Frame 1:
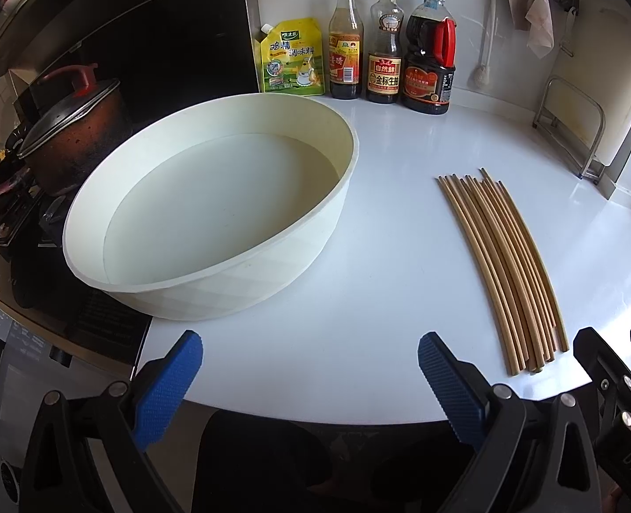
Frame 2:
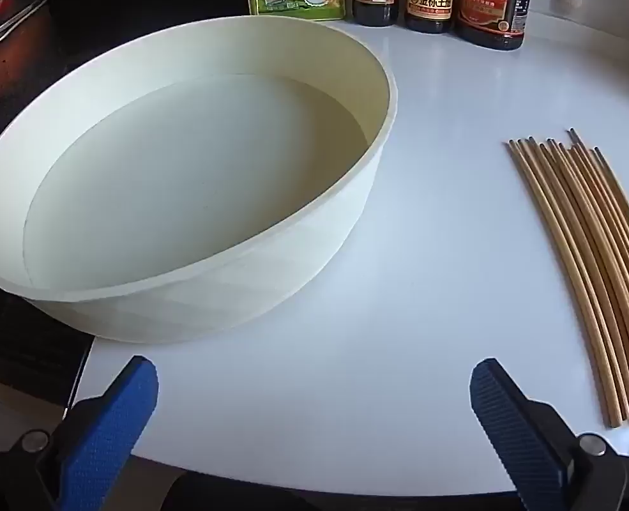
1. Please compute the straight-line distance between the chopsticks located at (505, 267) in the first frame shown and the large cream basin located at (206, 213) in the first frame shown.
about 29.4cm
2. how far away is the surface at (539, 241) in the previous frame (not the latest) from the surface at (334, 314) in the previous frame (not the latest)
about 26.2cm
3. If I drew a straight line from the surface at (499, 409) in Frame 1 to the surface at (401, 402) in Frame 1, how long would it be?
about 11.8cm
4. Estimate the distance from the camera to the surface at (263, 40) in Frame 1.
about 40.7cm
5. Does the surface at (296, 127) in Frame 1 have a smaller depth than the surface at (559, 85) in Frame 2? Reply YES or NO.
YES
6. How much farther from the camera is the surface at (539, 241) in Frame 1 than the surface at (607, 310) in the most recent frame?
4.4cm
